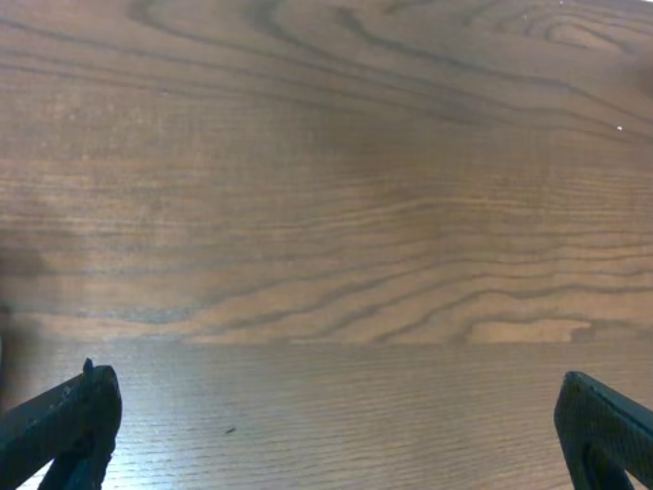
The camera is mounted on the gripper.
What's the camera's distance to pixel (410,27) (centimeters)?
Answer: It's 39.6 cm away.
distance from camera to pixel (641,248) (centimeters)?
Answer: 41.5 cm.
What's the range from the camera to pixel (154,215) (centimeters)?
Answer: It's 33.3 cm away.
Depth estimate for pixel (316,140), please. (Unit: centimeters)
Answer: Depth: 36.5 cm.
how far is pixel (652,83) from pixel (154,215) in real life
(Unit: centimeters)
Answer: That's roughly 50.2 cm.
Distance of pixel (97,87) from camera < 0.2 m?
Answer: No
